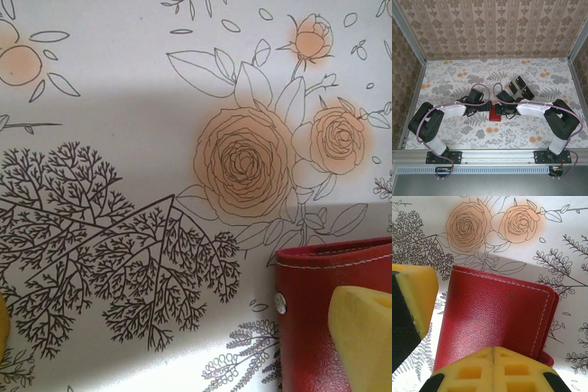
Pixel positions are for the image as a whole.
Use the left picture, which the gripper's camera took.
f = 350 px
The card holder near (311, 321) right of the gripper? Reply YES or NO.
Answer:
YES
